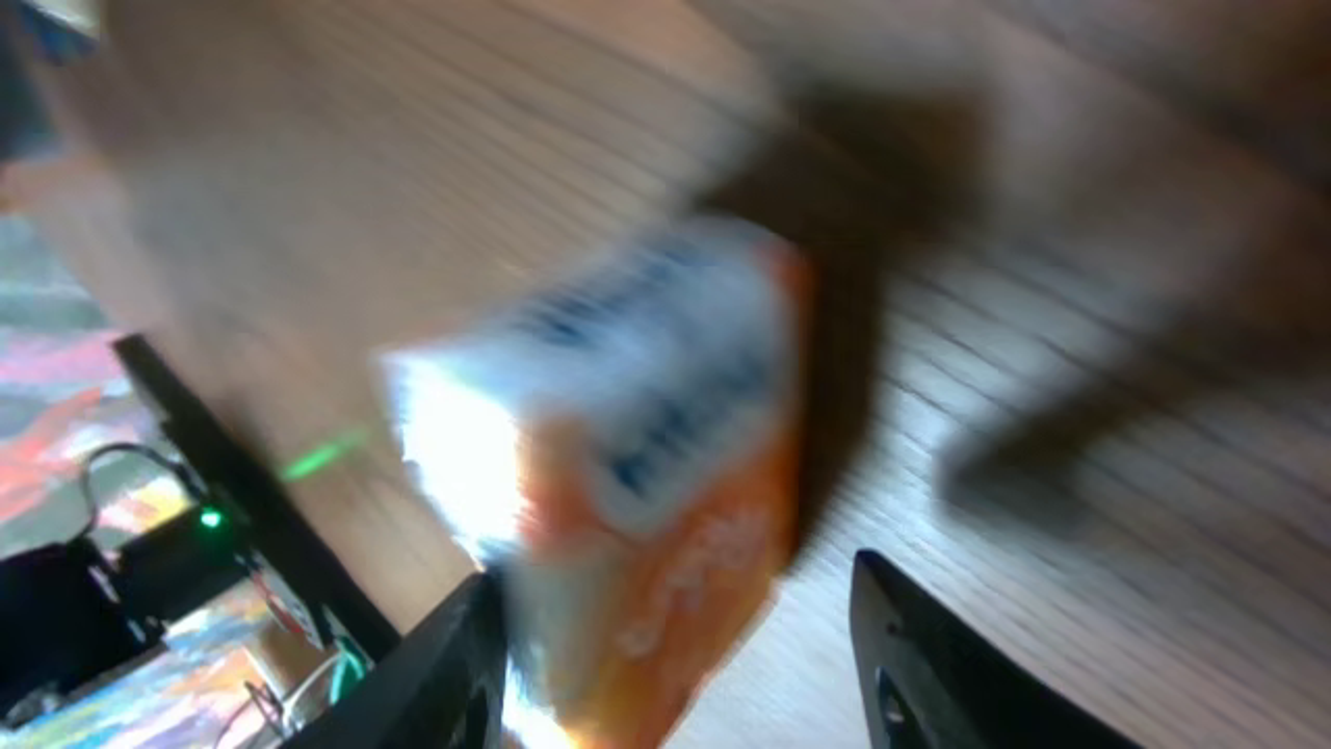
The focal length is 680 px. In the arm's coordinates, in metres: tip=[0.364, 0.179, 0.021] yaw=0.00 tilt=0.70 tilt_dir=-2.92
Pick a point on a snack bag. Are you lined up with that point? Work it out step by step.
Snack bag: pixel (597, 435)
Where the gripper would land if lowered vertically: (658, 619)
Offset right in the image ≈ -0.004 m
Offset up in the image ≈ 0.034 m
Image right, in the arm's axes = (cos(yaw), sin(yaw)) = (cos(0.00), sin(0.00)) = (1.000, 0.000)
Image up, in the arm's axes = (-sin(yaw), cos(yaw)) = (0.000, 1.000)
Move = offset right × image right + offset up × image up = -0.004 × (1.000, 0.000) + 0.034 × (0.000, 1.000) = (-0.004, 0.034) m
Goal = tip + move = (0.364, 0.179) + (-0.004, 0.034) = (0.360, 0.213) m
Distance to move = √((-0.004)² + 0.034²) = 0.034 m
Lined up (within 0.02 m)? 0.034 ≥ 0.02, so no
